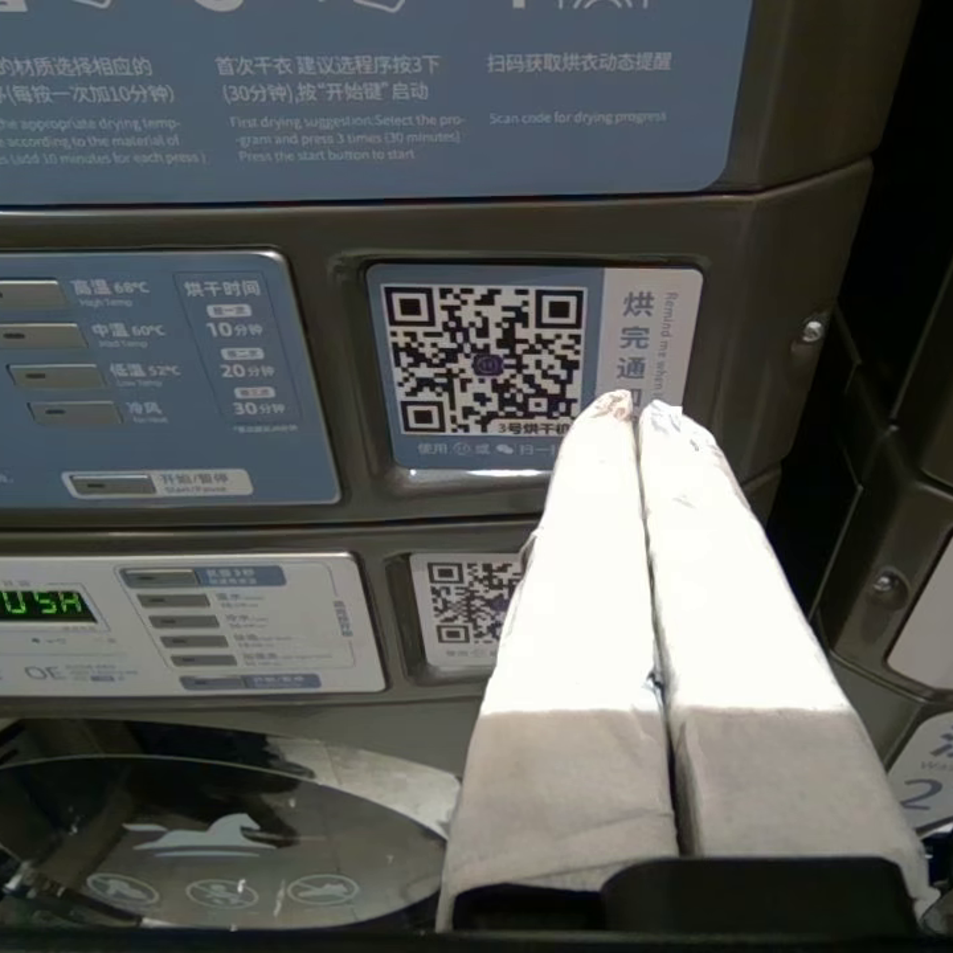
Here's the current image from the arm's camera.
The QR sticker at [486, 339] appears at a camera distance of 26.8 cm.
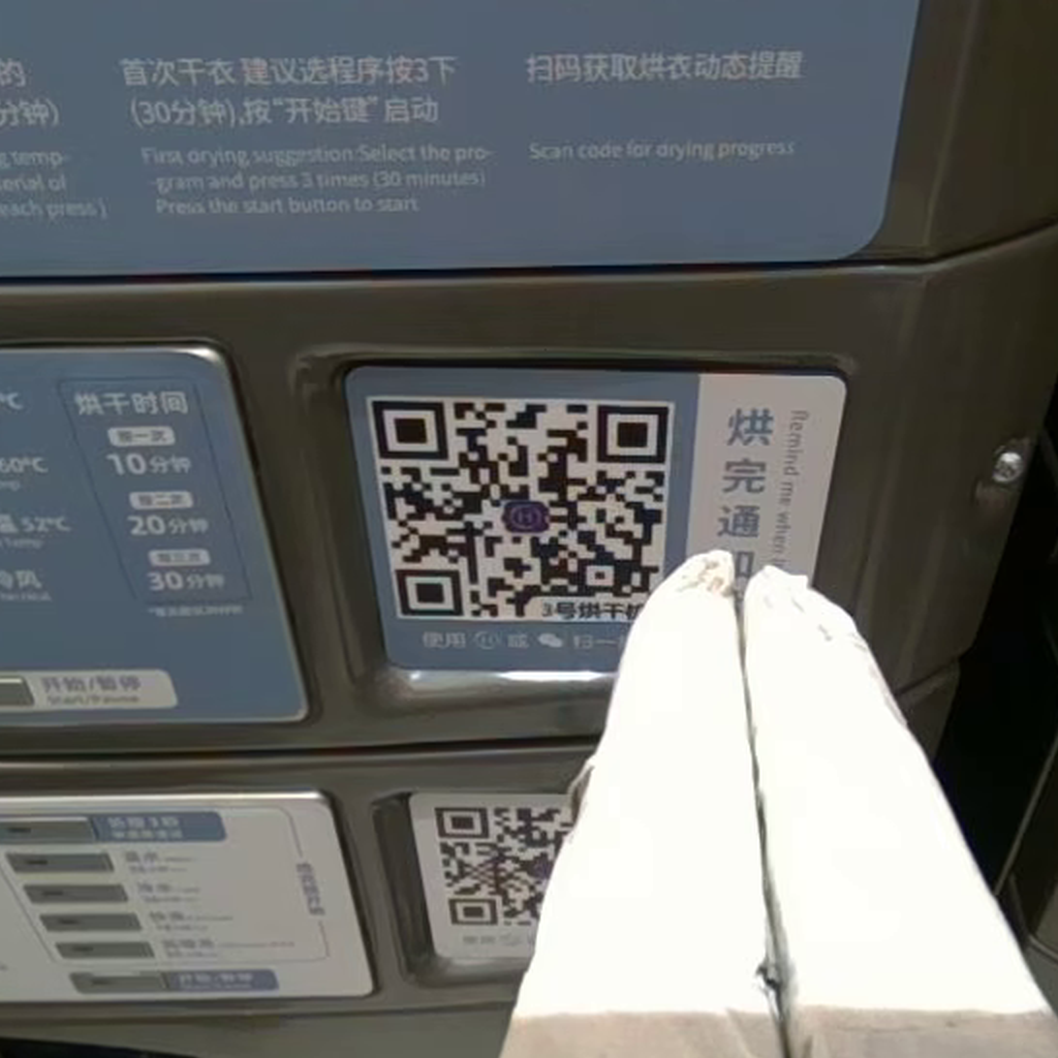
The QR label at [487, 836] appears at a camera distance of 35.5 cm.
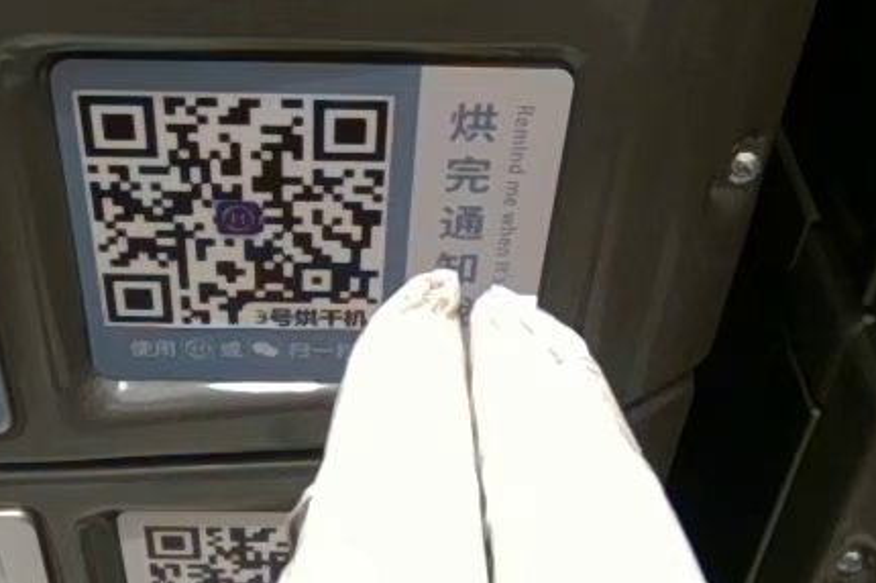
The QR sticker at [235, 176] appears at a camera distance of 26.5 cm.
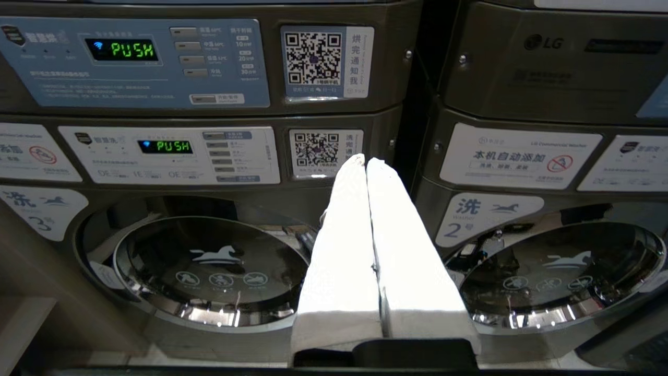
The QR label at [323, 147] appears at a camera distance of 47.7 cm.
